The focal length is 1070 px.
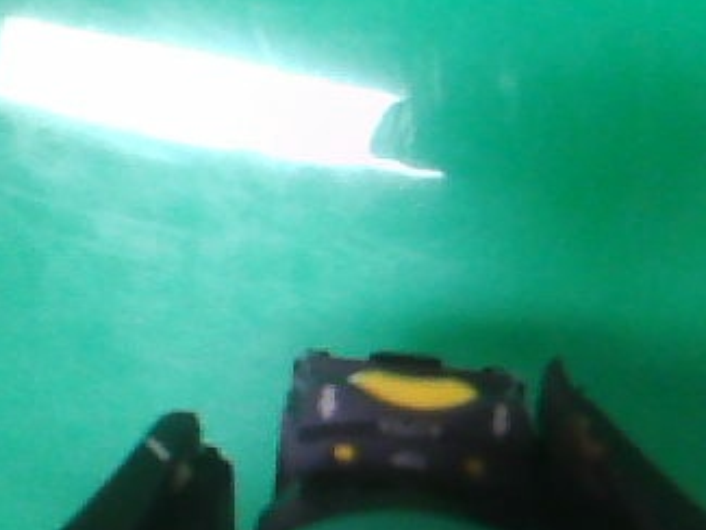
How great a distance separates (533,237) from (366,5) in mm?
48

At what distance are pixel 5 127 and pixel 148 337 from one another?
4.4 cm

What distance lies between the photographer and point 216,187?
18.3 centimetres

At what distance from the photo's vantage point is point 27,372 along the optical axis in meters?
0.19

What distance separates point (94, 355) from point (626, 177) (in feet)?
0.31

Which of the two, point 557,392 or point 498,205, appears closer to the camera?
point 557,392

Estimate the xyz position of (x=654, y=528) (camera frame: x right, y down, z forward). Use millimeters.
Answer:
(24, 21, 86)

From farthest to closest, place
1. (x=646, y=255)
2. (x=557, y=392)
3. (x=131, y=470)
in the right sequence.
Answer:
(x=646, y=255) → (x=557, y=392) → (x=131, y=470)

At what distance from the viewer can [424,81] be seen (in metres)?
0.18

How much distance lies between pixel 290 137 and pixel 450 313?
0.04 meters

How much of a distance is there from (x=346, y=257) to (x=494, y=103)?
0.118 ft

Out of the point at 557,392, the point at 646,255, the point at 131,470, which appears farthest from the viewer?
the point at 646,255

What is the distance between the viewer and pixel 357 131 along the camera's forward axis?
179mm

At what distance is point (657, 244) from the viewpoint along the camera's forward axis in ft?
0.57

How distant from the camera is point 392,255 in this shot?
0.18 meters

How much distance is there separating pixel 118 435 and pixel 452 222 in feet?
0.23

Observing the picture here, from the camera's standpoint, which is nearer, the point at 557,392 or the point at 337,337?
the point at 557,392

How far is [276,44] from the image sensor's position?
7.07 inches

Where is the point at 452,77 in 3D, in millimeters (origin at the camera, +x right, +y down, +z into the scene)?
(17, -31, 177)

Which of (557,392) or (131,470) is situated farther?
(557,392)

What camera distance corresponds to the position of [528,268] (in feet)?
0.58

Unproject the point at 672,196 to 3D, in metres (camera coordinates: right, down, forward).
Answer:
(0.052, -0.011, 0.174)

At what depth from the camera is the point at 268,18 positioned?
0.588 ft
